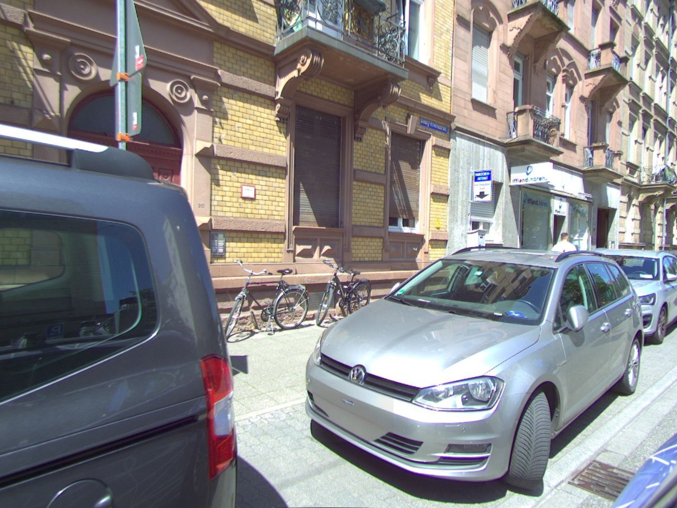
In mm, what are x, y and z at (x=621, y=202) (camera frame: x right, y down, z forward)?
(12642, -2202, 19012)

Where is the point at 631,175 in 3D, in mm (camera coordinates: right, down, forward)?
(13312, -3426, 19365)

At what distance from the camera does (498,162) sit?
38.6 feet

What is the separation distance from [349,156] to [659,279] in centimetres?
555

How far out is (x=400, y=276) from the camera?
4082 millimetres

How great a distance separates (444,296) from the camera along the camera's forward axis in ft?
15.0

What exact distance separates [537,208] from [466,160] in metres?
5.24

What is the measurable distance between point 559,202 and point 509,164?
12.7 ft

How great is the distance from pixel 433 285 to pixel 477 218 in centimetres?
824

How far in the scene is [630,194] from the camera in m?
20.6

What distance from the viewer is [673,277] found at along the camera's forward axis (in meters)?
7.20

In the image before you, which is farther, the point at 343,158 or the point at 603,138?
the point at 603,138

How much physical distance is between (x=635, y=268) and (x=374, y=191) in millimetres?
5642

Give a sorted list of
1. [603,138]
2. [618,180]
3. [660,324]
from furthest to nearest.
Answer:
[618,180], [603,138], [660,324]

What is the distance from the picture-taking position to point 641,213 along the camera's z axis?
21119 mm

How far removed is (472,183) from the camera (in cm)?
991

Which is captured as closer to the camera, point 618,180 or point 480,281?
point 480,281

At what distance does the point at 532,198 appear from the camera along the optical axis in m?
14.2

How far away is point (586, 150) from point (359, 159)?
12999mm

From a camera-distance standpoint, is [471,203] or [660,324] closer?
[660,324]

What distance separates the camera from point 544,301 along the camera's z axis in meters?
4.53

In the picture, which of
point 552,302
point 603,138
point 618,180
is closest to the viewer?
point 552,302

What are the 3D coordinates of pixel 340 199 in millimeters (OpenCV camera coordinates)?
(61, -1005, 7993)
